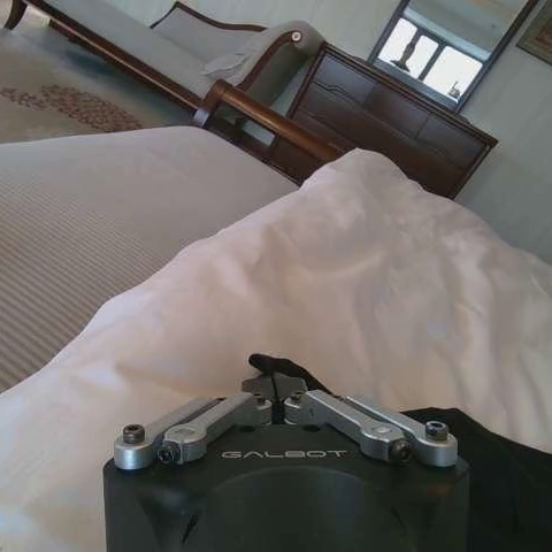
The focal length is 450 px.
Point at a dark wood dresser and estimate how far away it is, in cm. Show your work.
Location: (354, 106)
Edge pixels: (305, 78), (472, 173)
Size in the image = sqrt((472 - 305)^2 + (173 - 78)^2) = 192 px
Physical size: about 114.7 cm
Depth = focal length * physical size / size in the image = 450 * 114.7 / 192 = 268.8 cm
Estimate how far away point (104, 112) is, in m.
2.511
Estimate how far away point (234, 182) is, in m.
1.116
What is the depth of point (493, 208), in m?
3.104
